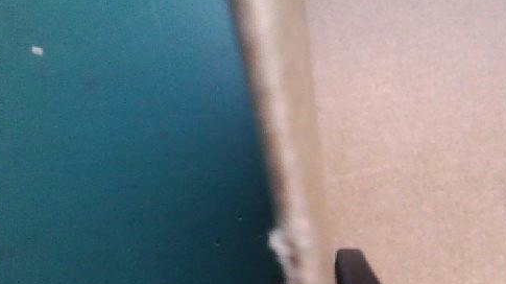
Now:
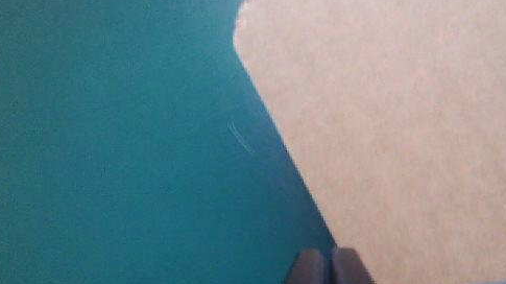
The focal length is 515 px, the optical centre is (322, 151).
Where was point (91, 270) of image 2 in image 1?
out of view
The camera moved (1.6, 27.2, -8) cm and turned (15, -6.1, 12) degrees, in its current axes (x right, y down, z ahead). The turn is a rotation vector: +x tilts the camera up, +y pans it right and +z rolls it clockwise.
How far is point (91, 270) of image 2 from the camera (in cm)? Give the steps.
In image 1: out of view, so can't triangulate
Depth: about 23.5 cm
